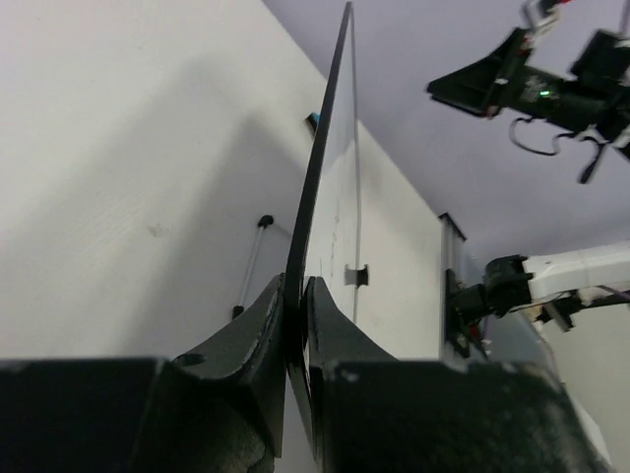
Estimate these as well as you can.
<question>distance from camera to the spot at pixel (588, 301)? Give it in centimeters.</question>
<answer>142.5 centimeters</answer>
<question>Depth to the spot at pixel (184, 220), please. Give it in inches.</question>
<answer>14.8 inches</answer>
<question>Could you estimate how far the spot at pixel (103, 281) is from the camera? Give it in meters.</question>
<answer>0.292 meters</answer>
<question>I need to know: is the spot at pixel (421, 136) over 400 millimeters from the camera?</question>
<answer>Yes</answer>
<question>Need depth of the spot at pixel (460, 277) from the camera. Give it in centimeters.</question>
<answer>86.0 centimeters</answer>
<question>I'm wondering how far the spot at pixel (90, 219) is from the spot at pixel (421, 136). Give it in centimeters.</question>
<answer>76.4 centimeters</answer>
